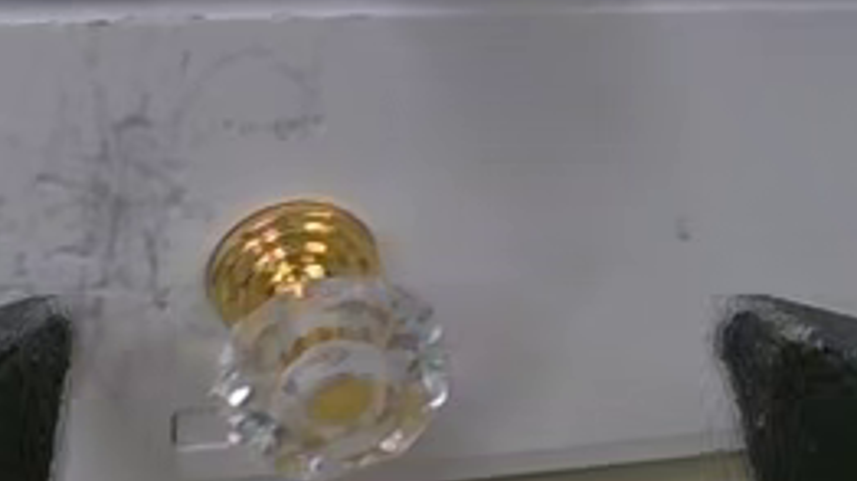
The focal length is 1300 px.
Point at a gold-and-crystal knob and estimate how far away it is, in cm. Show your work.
Location: (335, 364)
Edges: (281, 204), (359, 467)
Size in pixels = sqrt((359 - 281)**2 + (467 - 204)**2) = 274 px
Actual size ~ 2.2 cm
Depth = focal length * actual size / size in pixels = 1300 * 2.2 / 274 = 10.4 cm
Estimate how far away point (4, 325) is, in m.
0.088
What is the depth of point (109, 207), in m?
0.100
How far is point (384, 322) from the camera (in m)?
0.096
